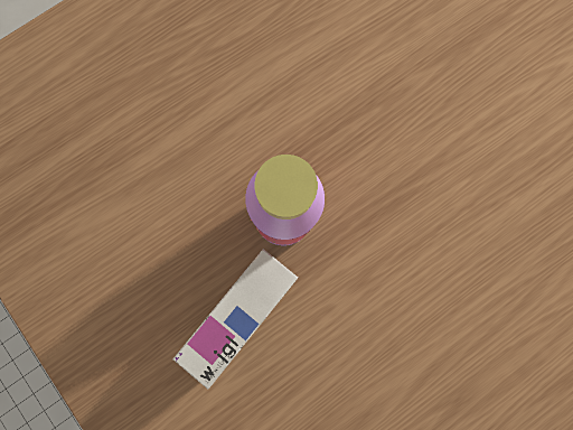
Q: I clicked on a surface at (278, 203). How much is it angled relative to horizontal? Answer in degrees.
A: Approximately 0 degrees.
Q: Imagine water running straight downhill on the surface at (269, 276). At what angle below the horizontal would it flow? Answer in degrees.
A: Approximately 0 degrees.
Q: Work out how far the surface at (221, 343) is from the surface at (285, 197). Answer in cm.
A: Approximately 12 centimetres.
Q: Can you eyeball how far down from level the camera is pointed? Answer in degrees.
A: Approximately 84 degrees.
